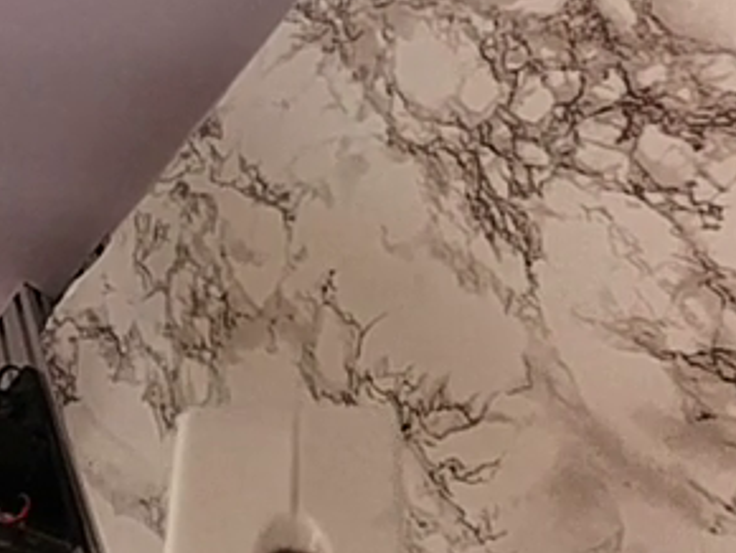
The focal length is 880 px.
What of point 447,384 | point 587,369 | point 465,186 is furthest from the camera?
point 465,186

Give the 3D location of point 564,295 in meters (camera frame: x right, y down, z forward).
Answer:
(0.087, 0.009, 0.383)

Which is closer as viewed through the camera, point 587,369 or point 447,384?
point 587,369

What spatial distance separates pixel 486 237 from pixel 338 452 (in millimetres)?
364

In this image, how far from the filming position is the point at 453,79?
0.498 m

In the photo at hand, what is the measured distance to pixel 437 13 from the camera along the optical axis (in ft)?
1.756

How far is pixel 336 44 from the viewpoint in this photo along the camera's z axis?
0.600 metres

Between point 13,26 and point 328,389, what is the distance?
40.8 cm

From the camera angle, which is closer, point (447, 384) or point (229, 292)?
point (447, 384)

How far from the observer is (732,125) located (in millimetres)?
359

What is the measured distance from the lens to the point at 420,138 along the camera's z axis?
49.6 centimetres

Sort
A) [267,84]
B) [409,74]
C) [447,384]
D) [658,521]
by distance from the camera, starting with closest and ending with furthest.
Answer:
[658,521]
[447,384]
[409,74]
[267,84]

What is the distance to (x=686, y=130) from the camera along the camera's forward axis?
0.374 meters

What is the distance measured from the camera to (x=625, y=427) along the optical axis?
0.335 meters

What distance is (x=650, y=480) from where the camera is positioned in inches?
12.50

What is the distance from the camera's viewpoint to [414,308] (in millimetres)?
439

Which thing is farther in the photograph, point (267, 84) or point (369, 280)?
point (267, 84)

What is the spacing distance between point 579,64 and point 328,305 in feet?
0.613

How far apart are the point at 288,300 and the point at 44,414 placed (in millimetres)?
243

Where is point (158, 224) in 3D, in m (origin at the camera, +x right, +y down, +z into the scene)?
(-0.159, -0.039, 0.653)

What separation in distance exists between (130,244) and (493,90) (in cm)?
32.8

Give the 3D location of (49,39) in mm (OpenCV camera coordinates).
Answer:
(-256, -190, 654)

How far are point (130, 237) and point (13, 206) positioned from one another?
12.9cm
